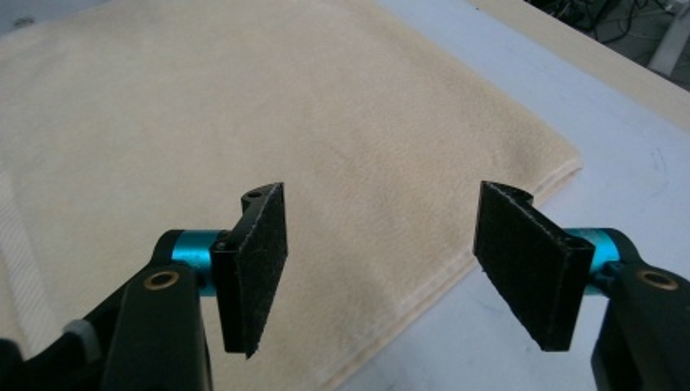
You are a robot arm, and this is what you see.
Q: Now find how far pixel column 397, row 31 is from pixel column 410, row 18. Measure in cm. Reply in plain English.
A: My estimate is 2.3 cm.
Q: camera to pixel column 402, row 197 distance pls
Measure in cm. Reply in plain English.
A: About 21.0 cm from the camera.
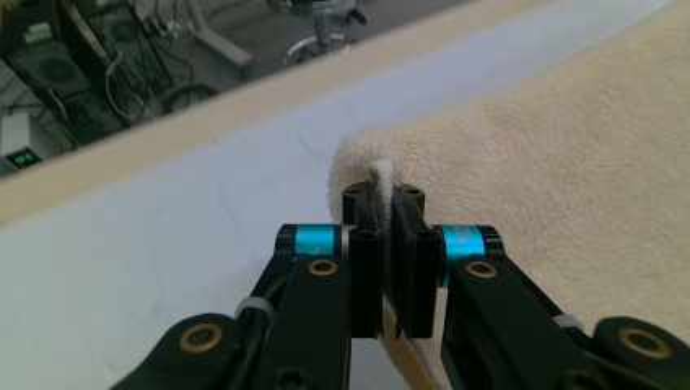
Q: Now find how far pixel column 334, row 242 is from pixel column 139, row 246. Measure in cm. Reply in plain English.
A: My estimate is 18.4 cm.
Q: camera to pixel column 78, row 332 distance pls
Measure in cm. Reply in plain English.
A: About 18.8 cm from the camera.
